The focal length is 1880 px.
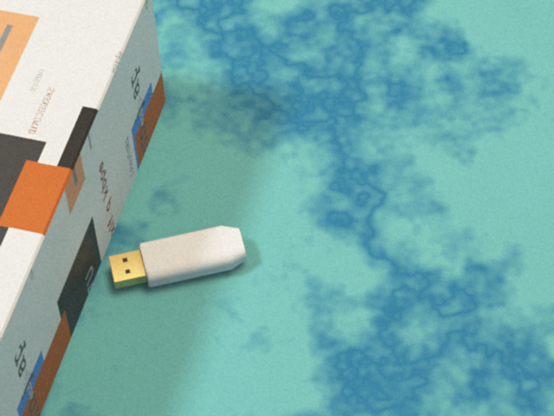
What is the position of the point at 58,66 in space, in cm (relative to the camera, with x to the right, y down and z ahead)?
(-7.8, -5.0, 66.8)

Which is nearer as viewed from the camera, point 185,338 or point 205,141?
point 185,338

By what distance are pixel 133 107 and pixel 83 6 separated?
0.139 ft

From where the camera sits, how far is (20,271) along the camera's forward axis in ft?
2.02

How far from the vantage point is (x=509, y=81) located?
743 mm

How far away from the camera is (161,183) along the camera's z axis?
2.359ft

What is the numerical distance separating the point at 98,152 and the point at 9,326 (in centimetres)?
8.6

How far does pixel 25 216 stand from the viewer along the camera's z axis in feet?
2.06

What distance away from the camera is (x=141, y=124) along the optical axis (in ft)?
2.34

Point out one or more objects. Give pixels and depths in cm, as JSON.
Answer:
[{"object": "plug", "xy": [179, 257], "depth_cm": 68.6}]

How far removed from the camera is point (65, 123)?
2.140ft

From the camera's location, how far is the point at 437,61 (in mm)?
751

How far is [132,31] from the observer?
67.9 centimetres

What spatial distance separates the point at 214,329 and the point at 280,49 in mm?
136

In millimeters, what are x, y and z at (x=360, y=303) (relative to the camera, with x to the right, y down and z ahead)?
(30, 35, 683)

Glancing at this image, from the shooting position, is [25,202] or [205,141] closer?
[25,202]

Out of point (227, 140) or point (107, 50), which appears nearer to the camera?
point (107, 50)

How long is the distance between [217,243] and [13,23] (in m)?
0.11
